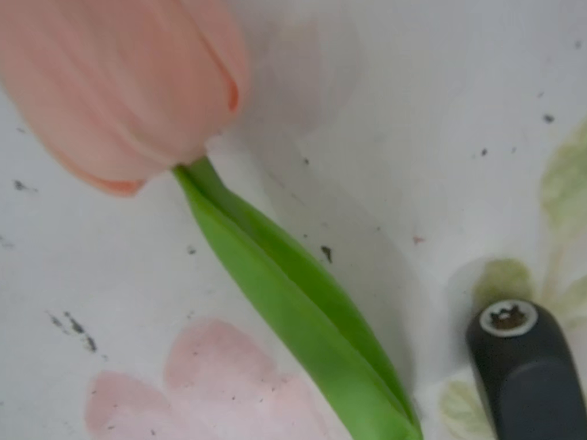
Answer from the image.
Give me the range from the camera to the surface at (x=362, y=152). It's roughly 3.5 inches from the lens.
Which one is more in the foreground, the surface at (x=117, y=359) or the surface at (x=420, y=129)? I'd say the surface at (x=420, y=129).
Estimate the distance that separates the surface at (x=520, y=228) and the surface at (x=362, y=152). My estimate is 1.7 inches.
Who's farther from the camera here, the surface at (x=520, y=228) or the surface at (x=73, y=358)? My answer is the surface at (x=73, y=358).
Find out if the surface at (x=444, y=341) is farther than 2 inches from the camera
(Y/N) Y.
